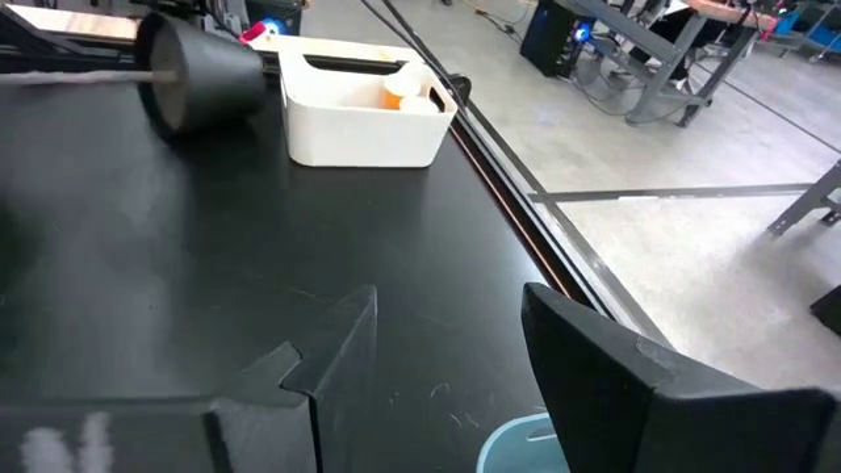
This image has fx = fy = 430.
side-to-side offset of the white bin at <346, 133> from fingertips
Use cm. left by 8.8
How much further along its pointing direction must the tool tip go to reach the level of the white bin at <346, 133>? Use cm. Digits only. 37.7
